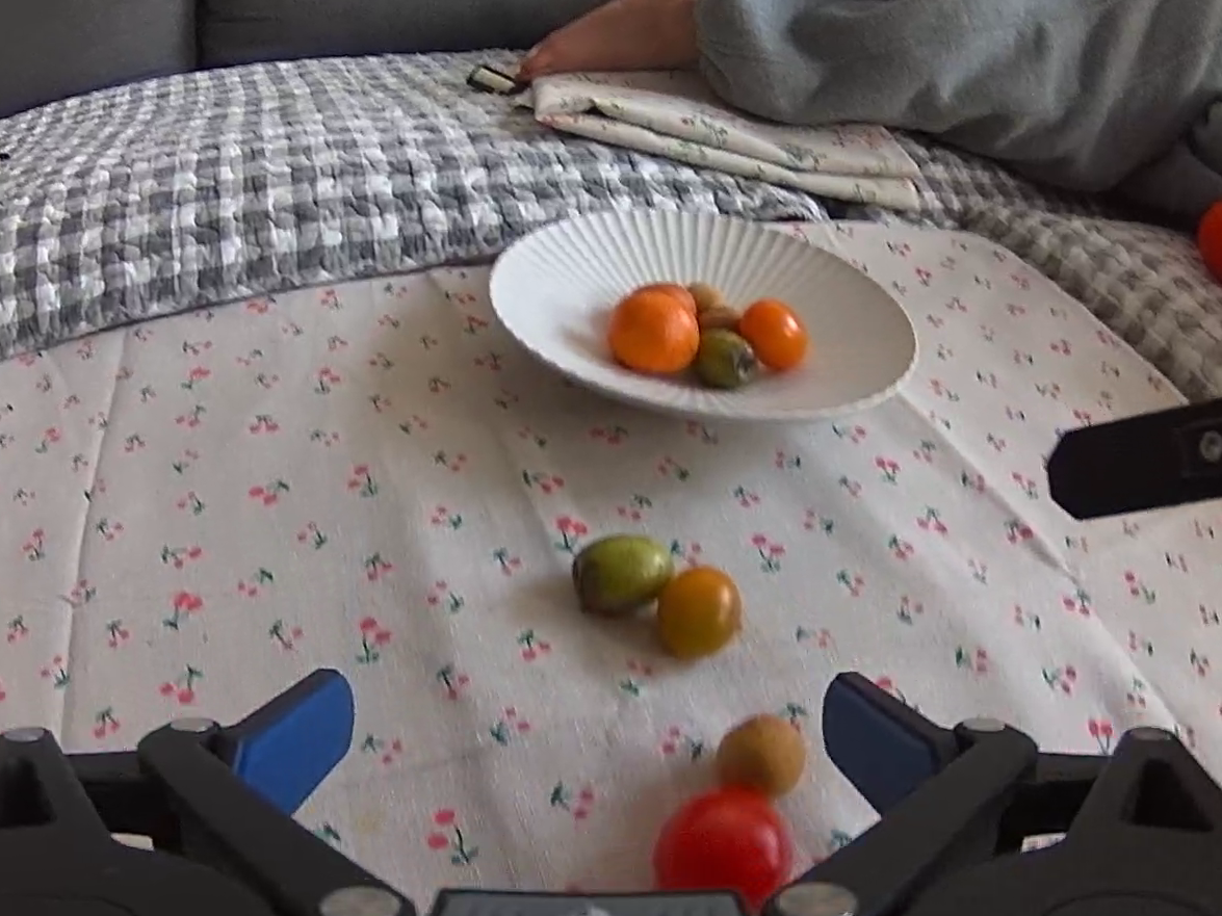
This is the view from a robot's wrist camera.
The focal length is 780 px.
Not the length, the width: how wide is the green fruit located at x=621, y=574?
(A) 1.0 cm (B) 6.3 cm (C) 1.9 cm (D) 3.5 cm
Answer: D
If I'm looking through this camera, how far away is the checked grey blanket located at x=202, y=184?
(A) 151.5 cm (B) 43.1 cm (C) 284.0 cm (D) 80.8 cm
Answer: B
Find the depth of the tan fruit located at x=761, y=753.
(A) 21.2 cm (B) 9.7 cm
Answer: A
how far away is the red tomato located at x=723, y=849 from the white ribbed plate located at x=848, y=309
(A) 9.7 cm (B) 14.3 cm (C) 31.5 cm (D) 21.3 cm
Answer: C
